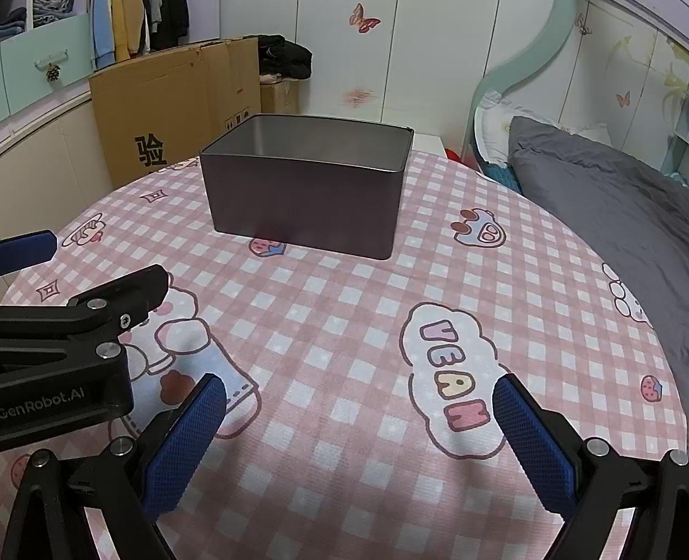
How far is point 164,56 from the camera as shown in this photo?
58.8cm

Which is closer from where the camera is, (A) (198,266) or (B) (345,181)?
(B) (345,181)

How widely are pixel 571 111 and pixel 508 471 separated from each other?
1559mm

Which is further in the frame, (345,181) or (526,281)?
(526,281)

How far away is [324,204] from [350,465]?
153mm

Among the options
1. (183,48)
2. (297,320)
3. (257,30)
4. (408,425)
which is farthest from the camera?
(257,30)

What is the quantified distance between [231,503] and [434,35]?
57.26 inches

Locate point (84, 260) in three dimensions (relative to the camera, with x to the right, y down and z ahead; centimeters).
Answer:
(-22.0, -1.7, 22.2)

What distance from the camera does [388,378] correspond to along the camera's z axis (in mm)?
166

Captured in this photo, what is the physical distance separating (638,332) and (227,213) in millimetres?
334

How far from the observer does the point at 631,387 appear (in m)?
0.153

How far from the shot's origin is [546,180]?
81.8cm

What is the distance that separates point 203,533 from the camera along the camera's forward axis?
0.103m

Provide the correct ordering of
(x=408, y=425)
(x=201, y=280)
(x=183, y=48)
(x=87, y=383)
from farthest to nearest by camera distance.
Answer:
(x=183, y=48), (x=201, y=280), (x=408, y=425), (x=87, y=383)

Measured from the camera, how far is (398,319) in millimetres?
194

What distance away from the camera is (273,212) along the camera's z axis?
0.226m

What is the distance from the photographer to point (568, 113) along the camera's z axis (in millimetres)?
1096

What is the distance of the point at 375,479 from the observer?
127 millimetres

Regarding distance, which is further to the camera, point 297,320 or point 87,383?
point 297,320

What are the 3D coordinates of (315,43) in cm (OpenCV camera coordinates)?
(-12.6, -96.3, 112.1)

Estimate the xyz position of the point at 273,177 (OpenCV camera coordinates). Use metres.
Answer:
(-0.046, -0.066, 0.207)

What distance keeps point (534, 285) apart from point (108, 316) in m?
0.252

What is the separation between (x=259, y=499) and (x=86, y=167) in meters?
1.080
